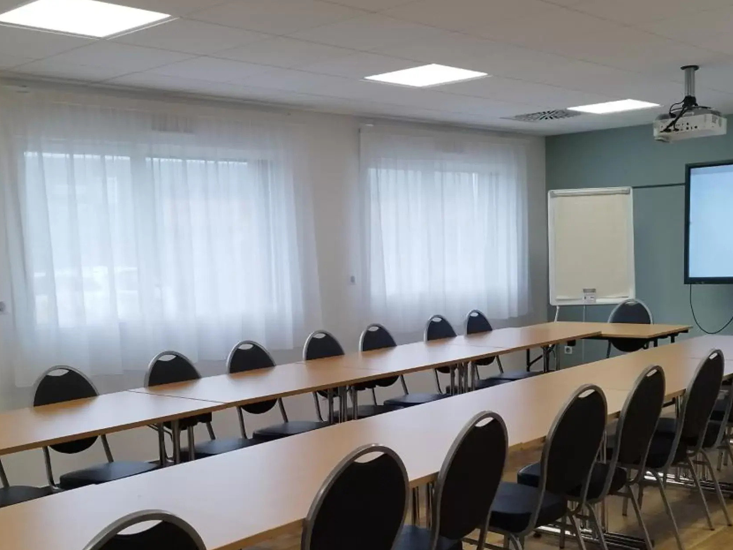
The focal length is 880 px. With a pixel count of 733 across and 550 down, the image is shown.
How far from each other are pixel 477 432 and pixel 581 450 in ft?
2.70

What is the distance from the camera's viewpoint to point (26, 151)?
18.3ft

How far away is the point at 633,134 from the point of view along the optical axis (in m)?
9.18

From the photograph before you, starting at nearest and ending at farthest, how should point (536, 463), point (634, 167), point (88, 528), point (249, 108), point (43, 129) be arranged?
point (88, 528), point (536, 463), point (43, 129), point (249, 108), point (634, 167)

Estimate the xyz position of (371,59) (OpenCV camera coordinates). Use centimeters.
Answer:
(3, -128, 542)

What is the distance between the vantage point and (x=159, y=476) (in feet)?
9.64

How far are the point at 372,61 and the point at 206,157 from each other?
1.68 m

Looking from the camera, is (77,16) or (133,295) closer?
(77,16)

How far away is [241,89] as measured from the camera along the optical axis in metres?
6.30

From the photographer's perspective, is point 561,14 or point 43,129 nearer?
point 561,14

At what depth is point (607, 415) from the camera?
3.58 metres

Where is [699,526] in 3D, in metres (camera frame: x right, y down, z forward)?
(1.75, 1.32, 4.56)

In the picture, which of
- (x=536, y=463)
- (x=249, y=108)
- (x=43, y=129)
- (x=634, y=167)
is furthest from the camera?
(x=634, y=167)

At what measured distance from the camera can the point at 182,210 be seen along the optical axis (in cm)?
636

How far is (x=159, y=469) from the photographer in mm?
3277

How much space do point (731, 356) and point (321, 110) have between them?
3.73 metres

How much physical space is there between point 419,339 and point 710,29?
4119 mm

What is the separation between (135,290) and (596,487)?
11.8 feet

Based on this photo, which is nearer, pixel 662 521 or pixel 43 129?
pixel 662 521

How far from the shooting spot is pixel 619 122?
888 centimetres

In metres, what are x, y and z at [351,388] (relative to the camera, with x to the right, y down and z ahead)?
(-0.10, 0.72, 5.52)

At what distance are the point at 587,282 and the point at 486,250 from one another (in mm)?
1079

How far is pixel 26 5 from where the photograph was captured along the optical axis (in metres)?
3.97
